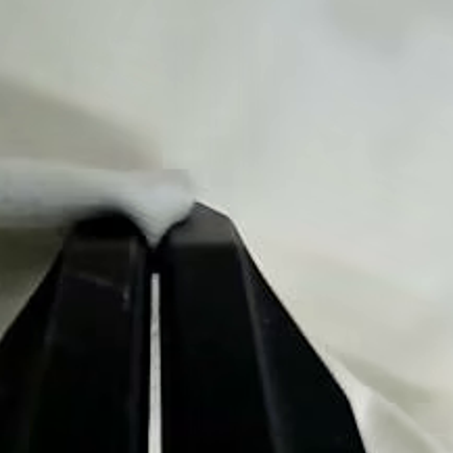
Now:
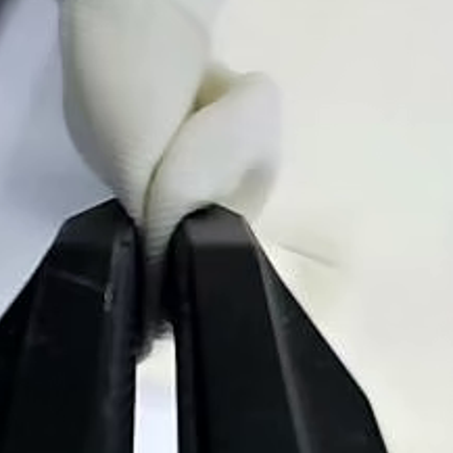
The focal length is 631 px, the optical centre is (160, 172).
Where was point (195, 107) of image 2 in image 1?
moved
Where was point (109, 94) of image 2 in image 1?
moved
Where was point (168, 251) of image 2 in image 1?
on the gripper
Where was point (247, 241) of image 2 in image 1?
on the gripper
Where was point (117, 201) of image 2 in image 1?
on the gripper
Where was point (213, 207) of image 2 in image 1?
on the gripper
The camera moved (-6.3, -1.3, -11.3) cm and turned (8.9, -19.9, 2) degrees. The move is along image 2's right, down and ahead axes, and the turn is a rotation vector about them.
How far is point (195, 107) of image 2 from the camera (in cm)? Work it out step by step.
Same point in image 1: it moved, so can't triangulate
Estimated depth: about 9.5 cm
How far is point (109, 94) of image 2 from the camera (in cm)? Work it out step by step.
Same point in image 1: it moved, so can't triangulate
Estimated depth: about 8.8 cm
